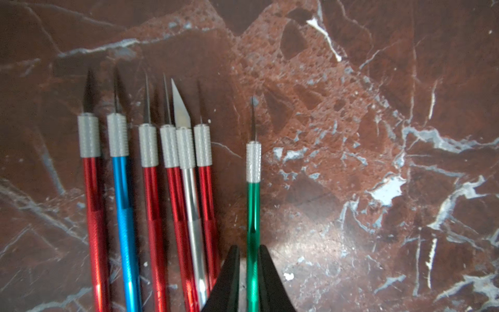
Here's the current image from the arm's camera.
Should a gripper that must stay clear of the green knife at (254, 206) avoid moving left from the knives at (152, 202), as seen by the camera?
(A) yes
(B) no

(B) no

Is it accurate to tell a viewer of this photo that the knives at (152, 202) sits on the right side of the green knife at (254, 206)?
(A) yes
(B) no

(B) no

